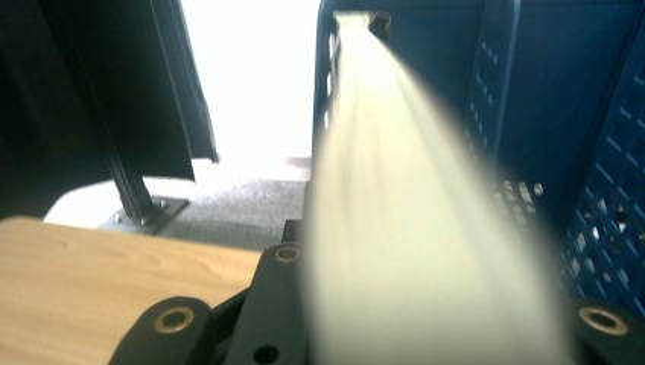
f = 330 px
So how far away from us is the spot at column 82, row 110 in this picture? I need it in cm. 128 cm
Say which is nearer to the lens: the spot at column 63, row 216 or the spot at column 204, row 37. the spot at column 63, row 216
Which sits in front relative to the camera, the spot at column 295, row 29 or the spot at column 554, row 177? the spot at column 554, row 177
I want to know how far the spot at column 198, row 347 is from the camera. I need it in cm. 5 cm
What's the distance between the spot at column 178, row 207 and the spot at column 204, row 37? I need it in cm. 82 cm
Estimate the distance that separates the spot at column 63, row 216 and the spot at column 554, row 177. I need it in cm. 167 cm
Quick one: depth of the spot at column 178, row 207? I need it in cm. 156 cm
